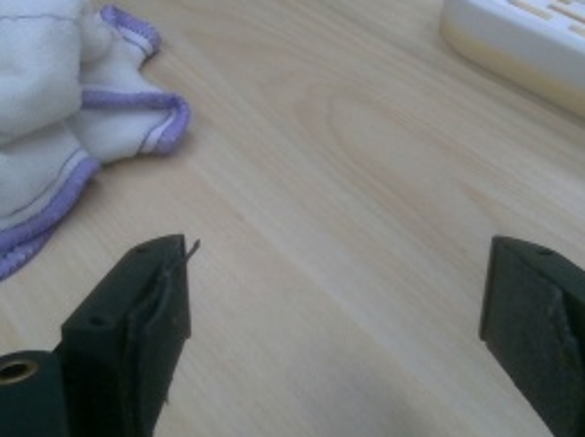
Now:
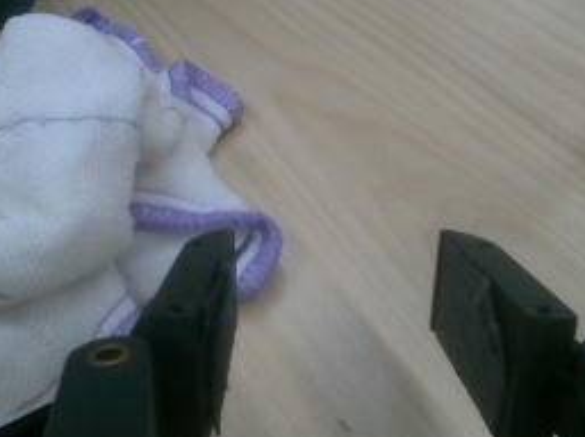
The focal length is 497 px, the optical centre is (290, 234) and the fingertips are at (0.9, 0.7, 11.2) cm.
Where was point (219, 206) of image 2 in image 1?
[144, 90]
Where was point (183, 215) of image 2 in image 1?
[117, 95]
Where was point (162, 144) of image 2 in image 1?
[97, 44]
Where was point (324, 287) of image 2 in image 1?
[227, 145]
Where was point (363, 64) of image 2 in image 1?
[250, 7]
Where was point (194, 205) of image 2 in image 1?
[125, 90]
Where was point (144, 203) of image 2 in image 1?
[88, 90]
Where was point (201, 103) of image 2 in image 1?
[128, 36]
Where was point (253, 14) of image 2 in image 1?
out of view
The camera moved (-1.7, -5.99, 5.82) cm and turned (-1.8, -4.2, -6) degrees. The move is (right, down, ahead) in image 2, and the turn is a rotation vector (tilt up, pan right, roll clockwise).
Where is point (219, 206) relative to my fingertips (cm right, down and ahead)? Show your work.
Same point in image 1: (144, 90)
Lens distortion: small
Without the rotation = (144, 90) rotated by (1.8, 4.2, 6) degrees = (198, 63)
Shift in y = 63 − 206 = -143 px
Pixels from centre = 63 − 234 = -171 px
Depth = (focal length × move down − pixels from centre × move ahead) ÷ shift = (497 × (-5.99) − (-171) × 5.82) ÷ (-143) = (-2977.03 − (-995.22)) ÷ (-143) = -1981.81 ÷ (-143) = 13.9 cm
Right of the camera = (x − centre x) × depth ÷ focal length = (219 − 290) × 13.9 ÷ 497 = -2.0 cm
Down from the camera = (y − centre y) × depth ÷ focal length = (206 − 234) × 13.9 ÷ 497 = -0.8 cm
From the fingertips = (right, down, depth) − fingertips = (-2.0, -0.8, 13.9) − (0.9, 0.7, 11.2) = (-2.9, -1.5, 2.7) cm
If I closed now, would that point be between the fingertips? no
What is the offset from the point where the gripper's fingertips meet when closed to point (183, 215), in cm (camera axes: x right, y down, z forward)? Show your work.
Same point in image 1: (117, 95)
Lens distortion: small
Without the rotation = (117, 95) rotated by (1.8, 4.2, 6) degrees = (171, 66)
Shift in y = 66 − 215 = -149 px
Pixels from centre = 66 − 234 = -168 px
Depth = (focal length × move down − pixels from centre × move ahead) ÷ shift = (497 × (-5.99) − (-168) × 5.82) ÷ (-149) = (-2977.03 − (-977.76)) ÷ (-149) = -1999.27 ÷ (-149) = 13.4 cm
Right of the camera = (x − centre x) × depth ÷ focal length = (183 − 290) × 13.4 ÷ 497 = -2.9 cm
Down from the camera = (y − centre y) × depth ÷ focal length = (215 − 234) × 13.4 ÷ 497 = -0.5 cm
From the fingertips = (right, down, depth) − fingertips = (-2.9, -0.5, 13.4) − (0.9, 0.7, 11.2) = (-3.8, -1.2, 2.2) cm
If I closed now, would that point be between the fingertips? no
